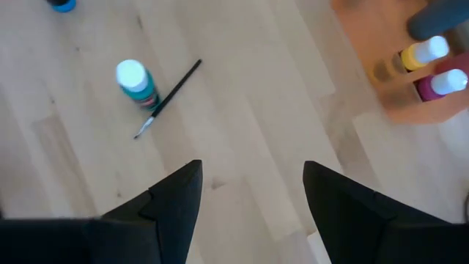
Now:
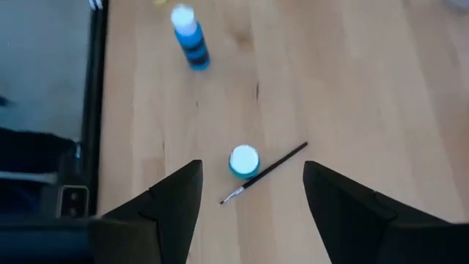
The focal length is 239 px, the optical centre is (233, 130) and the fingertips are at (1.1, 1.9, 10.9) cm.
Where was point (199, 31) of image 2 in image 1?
out of view
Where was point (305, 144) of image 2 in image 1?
[199, 61]
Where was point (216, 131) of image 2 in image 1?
[109, 72]
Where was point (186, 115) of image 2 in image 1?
[69, 63]
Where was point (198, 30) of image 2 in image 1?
out of view
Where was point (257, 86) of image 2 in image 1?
[139, 17]
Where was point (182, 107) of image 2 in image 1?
[60, 55]
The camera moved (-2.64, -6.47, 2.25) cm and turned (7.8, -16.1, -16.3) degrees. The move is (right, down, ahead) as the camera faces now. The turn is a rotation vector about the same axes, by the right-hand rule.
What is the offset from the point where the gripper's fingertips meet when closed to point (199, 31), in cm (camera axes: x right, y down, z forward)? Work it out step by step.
Same point in image 1: out of view, so can't triangulate
Depth by eye: about 29.2 cm
Right of the camera = (x - centre x) * depth / focal length = (199 - 233) * 29.2 / 239 = -4.2 cm
Down from the camera = (y - centre y) * depth / focal length = (31 - 130) * 29.2 / 239 = -12.1 cm
From the fingertips = (right, down, depth) - fingertips = (-4.2, -12.1, 29.2) - (1.1, 1.9, 10.9) = (-5.3, -14.0, 18.3) cm
Would the fingertips close on that exact spot? no
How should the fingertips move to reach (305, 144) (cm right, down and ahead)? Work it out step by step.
Same point in image 1: (199, 61)
Lens distortion: small
Corrected for the turn = (199, 61) rotated by (-7.8, 16.1, 16.3) degrees = (282, 97)
Disparity in y = 97 - 144 = -47 px
Pixels from centre = 97 - 130 = -33 px
Depth = (focal length * move down - pixels from centre * move ahead) / disparity = (239 * (-6.47) - (-33) * 2.25) / (-47) = (-1546.33 - (-74.25)) / (-47) = -1472.08 / (-47) = 31.3 cm
Right of the camera = (x - centre x) * depth / focal length = (305 - 233) * 31.3 / 239 = 9.4 cm
Down from the camera = (y - centre y) * depth / focal length = (144 - 130) * 31.3 / 239 = 1.8 cm
From the fingertips = (right, down, depth) - fingertips = (9.4, 1.8, 31.3) - (1.1, 1.9, 10.9) = (8.3, -0.1, 20.4) cm
Would the fingertips close on that exact spot? no
